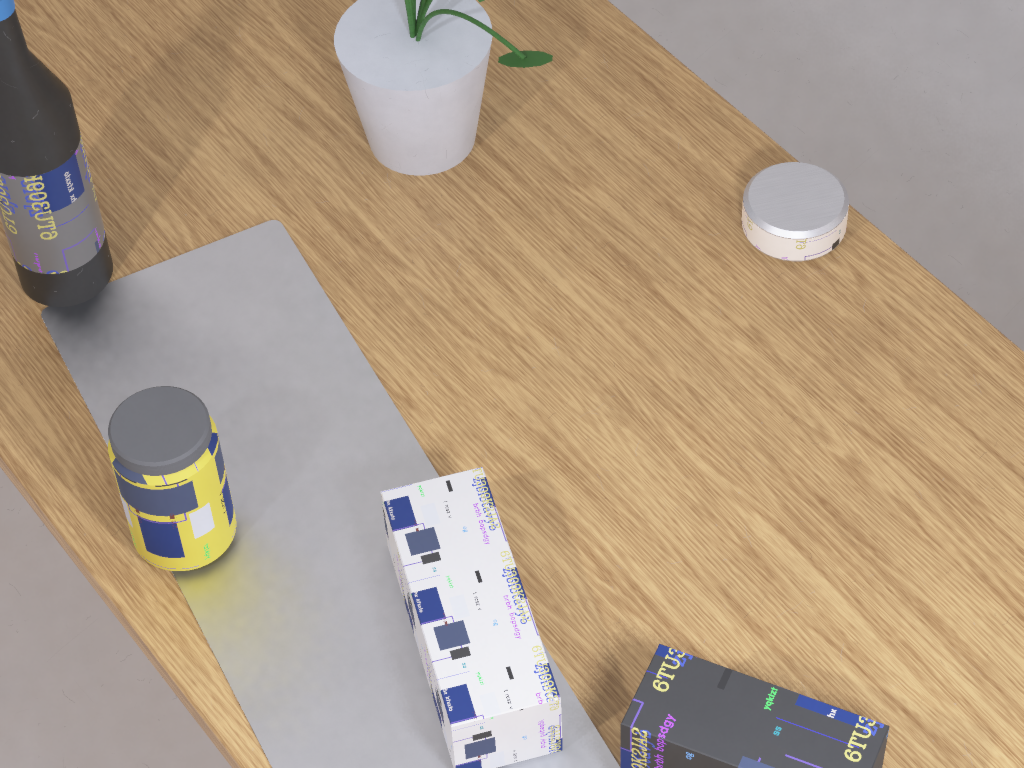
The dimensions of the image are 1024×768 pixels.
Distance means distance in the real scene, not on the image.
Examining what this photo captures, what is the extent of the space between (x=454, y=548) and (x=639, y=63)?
584 mm

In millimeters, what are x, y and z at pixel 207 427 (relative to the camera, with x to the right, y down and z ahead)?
(-212, 30, 1623)

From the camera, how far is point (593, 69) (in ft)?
6.650

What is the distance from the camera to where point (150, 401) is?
1638 millimetres

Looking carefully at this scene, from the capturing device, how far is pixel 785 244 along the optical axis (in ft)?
6.100

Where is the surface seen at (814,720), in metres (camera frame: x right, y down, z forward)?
(0.194, 0.216, 1.496)

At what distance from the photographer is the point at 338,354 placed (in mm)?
1831

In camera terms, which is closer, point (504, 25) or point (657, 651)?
point (657, 651)

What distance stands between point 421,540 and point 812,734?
0.314 metres

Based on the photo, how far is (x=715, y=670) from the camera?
152.3 centimetres

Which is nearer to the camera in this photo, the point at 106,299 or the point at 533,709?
the point at 533,709

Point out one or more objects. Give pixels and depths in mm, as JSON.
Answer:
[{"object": "jar", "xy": [171, 478], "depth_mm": 1617}]

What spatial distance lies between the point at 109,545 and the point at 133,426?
139mm

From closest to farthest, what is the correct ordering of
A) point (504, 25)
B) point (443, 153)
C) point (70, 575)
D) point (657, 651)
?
point (657, 651) < point (443, 153) < point (504, 25) < point (70, 575)

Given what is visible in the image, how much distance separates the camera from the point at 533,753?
1592 millimetres

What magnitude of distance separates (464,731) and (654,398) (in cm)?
36.1

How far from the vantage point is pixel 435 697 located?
160.6 centimetres

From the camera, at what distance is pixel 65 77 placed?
6.705 feet
